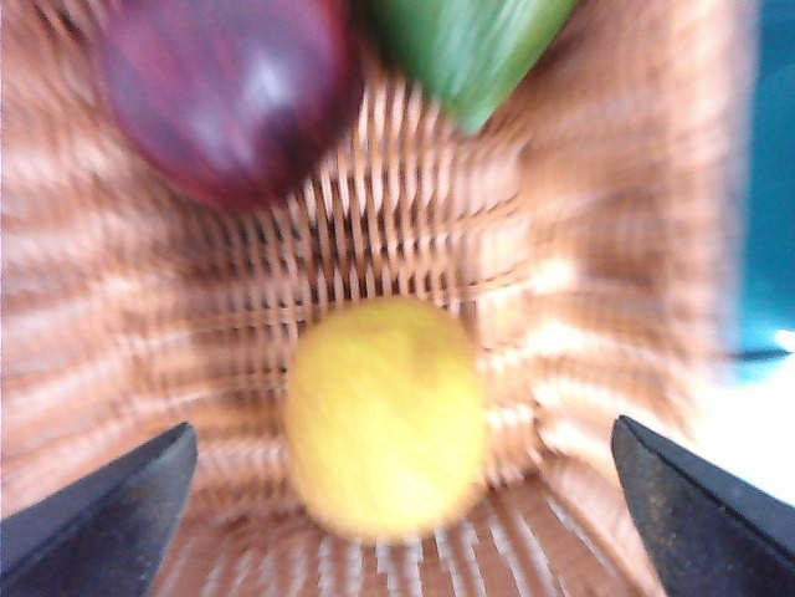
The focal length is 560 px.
- Quick check: width of the golden fruit at pixel 386,417? In centimeters, please.
= 5.6
- how far the dark red fruit at pixel 230,93 from the golden fruit at pixel 386,417
In centimeters, please.
= 8.1
- What's the z-distance of the golden fruit at pixel 386,417 from the camera? In centimeters, please.
= 14.0
